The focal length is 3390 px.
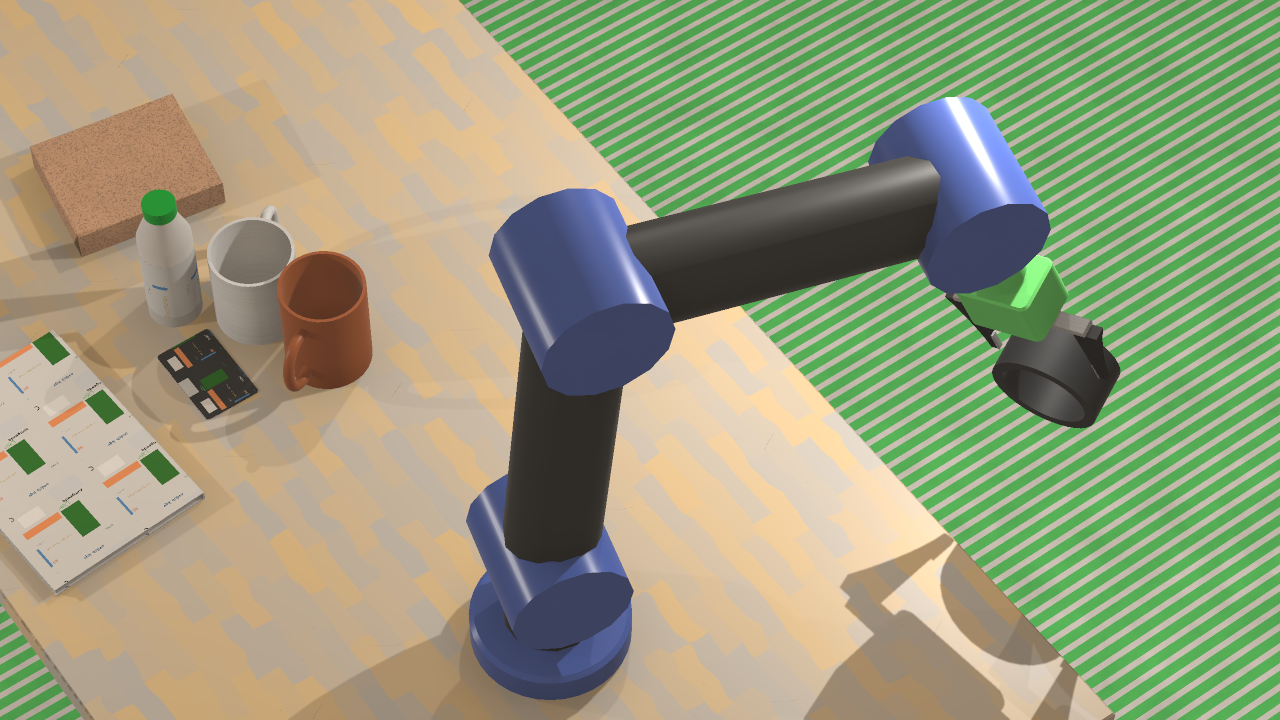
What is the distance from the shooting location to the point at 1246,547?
3.709 m

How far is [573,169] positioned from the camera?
3163 millimetres

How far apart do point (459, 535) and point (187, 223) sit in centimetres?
36.8

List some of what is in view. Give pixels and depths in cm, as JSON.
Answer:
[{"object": "bottle", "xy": [168, 261], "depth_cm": 297.3}]

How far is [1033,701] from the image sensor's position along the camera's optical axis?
283.3cm

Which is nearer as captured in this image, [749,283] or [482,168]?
[749,283]

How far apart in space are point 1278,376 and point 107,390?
1464 millimetres

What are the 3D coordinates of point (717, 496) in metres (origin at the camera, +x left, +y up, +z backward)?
(-0.067, -0.119, -2.950)

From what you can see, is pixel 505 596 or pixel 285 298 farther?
pixel 285 298

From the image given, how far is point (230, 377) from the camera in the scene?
9.903 feet

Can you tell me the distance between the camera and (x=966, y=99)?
103.81 inches

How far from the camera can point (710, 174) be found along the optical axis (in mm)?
4008

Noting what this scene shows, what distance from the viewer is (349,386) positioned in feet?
9.892

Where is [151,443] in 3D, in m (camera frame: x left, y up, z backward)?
(0.427, -0.073, -2.965)

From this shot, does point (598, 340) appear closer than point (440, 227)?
Yes

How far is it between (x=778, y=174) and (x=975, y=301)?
51.08 inches

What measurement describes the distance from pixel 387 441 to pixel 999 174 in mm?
668

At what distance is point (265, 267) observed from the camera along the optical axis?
306.9 centimetres
